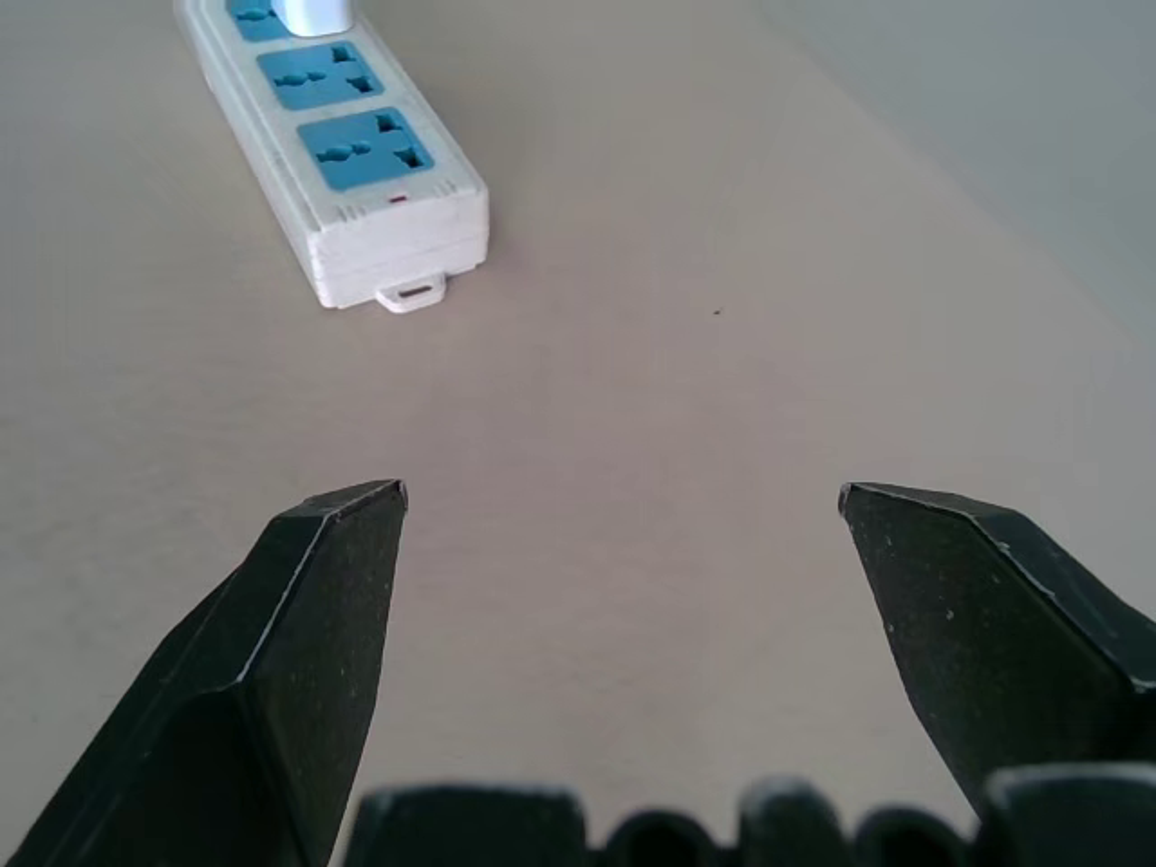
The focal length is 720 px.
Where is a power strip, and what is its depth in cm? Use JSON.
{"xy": [380, 199], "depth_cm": 21.7}
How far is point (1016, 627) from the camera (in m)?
0.068
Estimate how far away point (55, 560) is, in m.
0.177
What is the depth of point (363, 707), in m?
0.083
